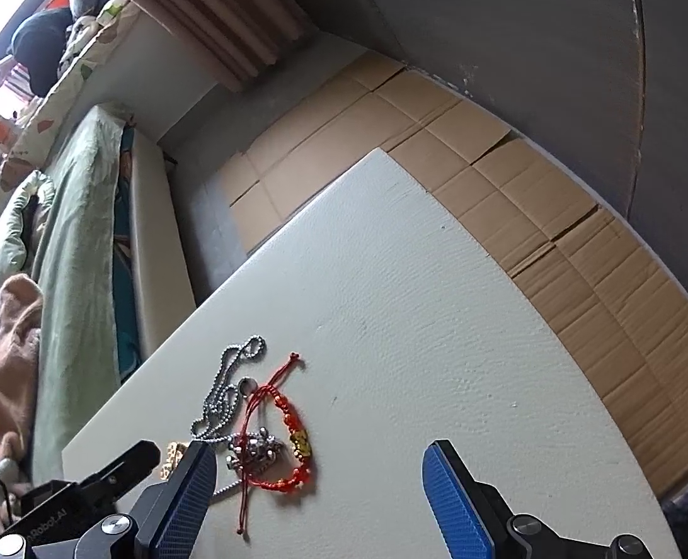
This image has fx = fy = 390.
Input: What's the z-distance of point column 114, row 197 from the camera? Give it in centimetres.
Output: 82.8
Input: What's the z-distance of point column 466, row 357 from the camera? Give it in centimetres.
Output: 16.2
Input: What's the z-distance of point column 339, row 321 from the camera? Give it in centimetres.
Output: 20.6
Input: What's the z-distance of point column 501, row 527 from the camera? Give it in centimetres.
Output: 6.7
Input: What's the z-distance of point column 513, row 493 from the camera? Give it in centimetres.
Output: 12.6
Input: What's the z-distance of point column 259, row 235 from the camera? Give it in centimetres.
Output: 98.4
